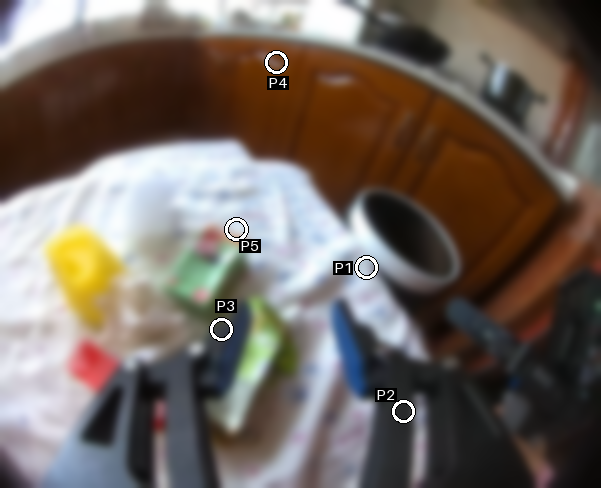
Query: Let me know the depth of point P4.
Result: 667 mm
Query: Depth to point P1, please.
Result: 273 mm
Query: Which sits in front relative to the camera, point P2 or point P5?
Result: point P2
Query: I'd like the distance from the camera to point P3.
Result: 91 mm
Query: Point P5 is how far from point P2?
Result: 251 mm
